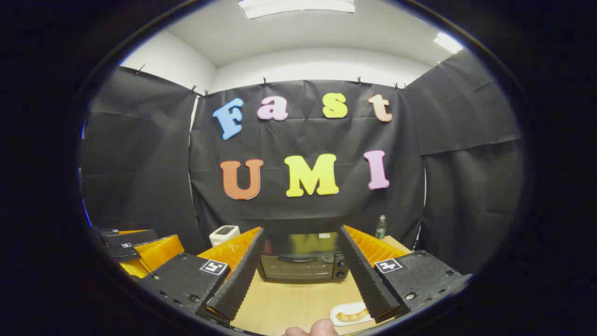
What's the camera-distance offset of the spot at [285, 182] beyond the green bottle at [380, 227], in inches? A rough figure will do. approximately 12 inches
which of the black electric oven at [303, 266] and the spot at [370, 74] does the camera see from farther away the spot at [370, 74]
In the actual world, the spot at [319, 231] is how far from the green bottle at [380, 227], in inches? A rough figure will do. approximately 17 inches
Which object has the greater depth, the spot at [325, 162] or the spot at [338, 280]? the spot at [325, 162]
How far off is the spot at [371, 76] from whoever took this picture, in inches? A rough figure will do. approximately 45 inches
